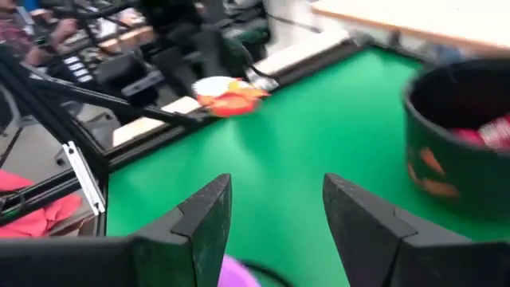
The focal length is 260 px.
Is the black bowl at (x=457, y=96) positioned to the left or right of the gripper in this frame?

right

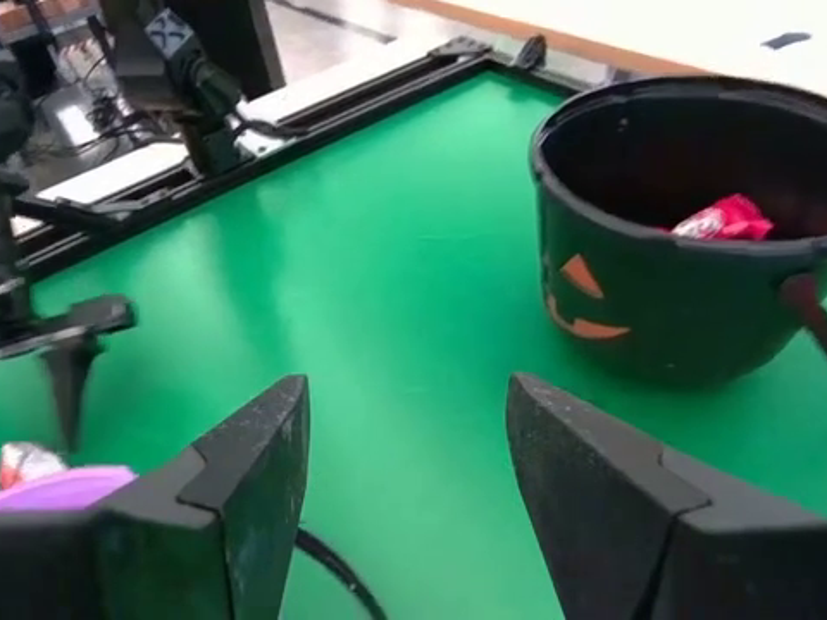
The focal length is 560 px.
Is the small sweet at (x=729, y=221) positioned to the left or right of the gripper in this frame?

right

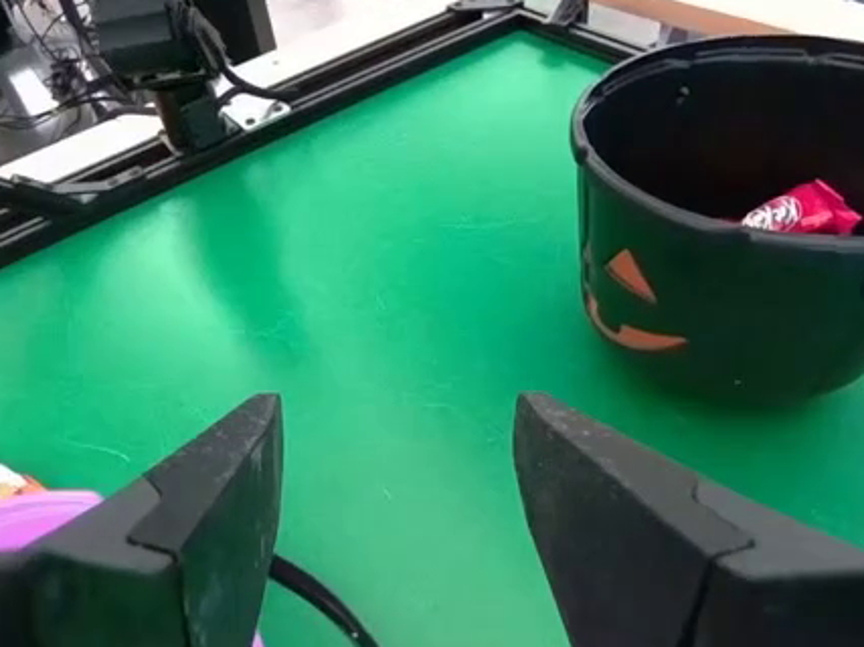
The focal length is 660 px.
Is the red candy positioned to the left or right of the gripper in this frame?

right

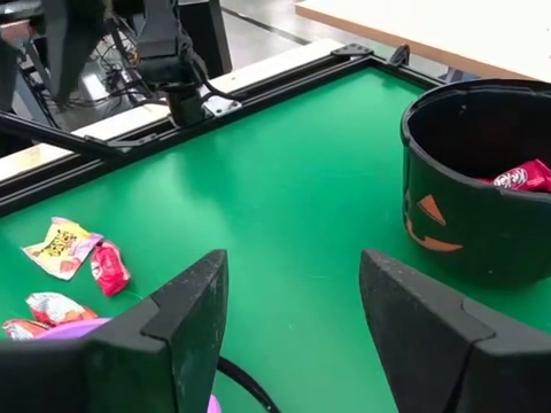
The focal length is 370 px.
Is the yellow candy packet positioned to the left or right of the gripper in this frame?

left

